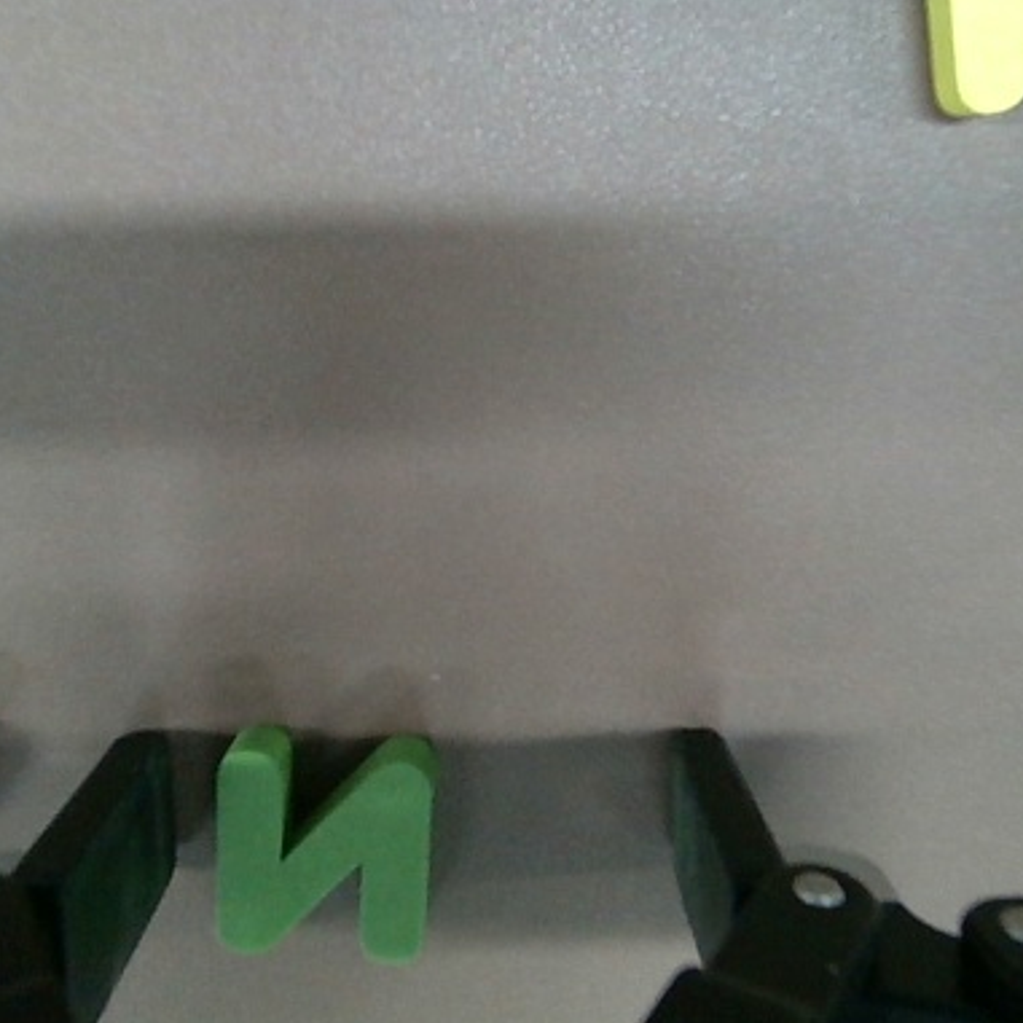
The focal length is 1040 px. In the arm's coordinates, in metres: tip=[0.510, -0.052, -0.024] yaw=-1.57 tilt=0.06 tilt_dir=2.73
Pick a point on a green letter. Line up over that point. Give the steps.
Green letter: at (371, 825)
Spot straight below the gripper: (420, 766)
Gap right in the image ~ -0.005 m
Gap up in the image ~ 0.005 m, after correcting for the viewing angle (in raw pixels, the point is below the landing spot)
Image right, in the arm's axes = (cos(yaw), sin(yaw)) = (cos(-1.57), sin(-1.57)) = (0.001, -1.000)
Image up, in the arm's axes = (-sin(yaw), cos(yaw)) = (1.000, 0.001)
Move = gap right * image right + gap up * image up = -0.005 * (0.001, -1.000) + 0.005 * (1.000, 0.001) = (0.005, 0.005) m
Target = tip + move = (0.510, -0.052) + (0.005, 0.005) = (0.515, -0.047) m
Distance to move = sqrt(0.005**2 + 0.005**2) = 0.007 m
Already lined up (within 0.02 m)? 0.007 < 0.02, so yes
